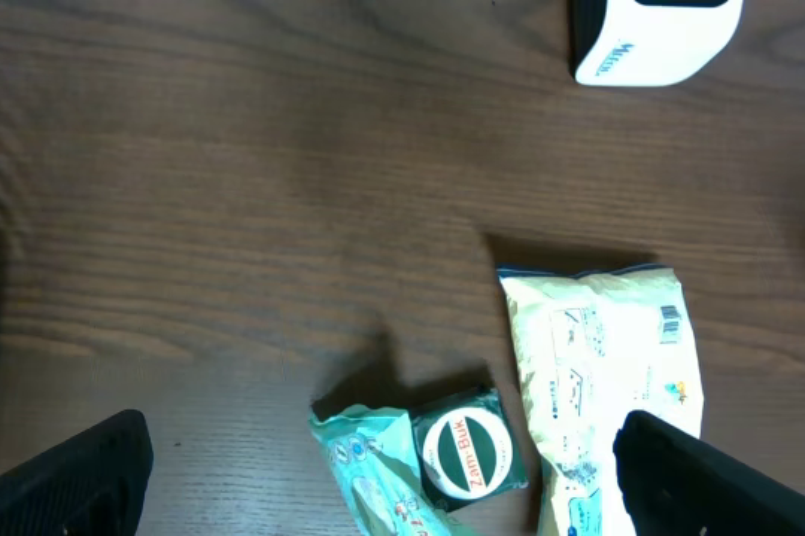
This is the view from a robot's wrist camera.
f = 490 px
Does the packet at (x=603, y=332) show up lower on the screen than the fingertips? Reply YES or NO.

NO.

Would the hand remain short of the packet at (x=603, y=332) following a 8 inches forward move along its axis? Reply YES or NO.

NO

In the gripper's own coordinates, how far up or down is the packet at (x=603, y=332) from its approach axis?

The TCP, moving up or down in the tool frame to center on the packet at (x=603, y=332), needs to go 8.2 centimetres down.

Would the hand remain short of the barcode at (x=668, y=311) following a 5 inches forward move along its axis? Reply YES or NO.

YES

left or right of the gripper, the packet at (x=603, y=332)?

My answer: right.

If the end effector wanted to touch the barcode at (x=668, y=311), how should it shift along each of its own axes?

It's 17.7 centimetres right, 8.1 centimetres down and 18.2 centimetres forward in the gripper's frame.

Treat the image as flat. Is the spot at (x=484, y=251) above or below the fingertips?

In the image, the spot at (x=484, y=251) is above the fingertips.

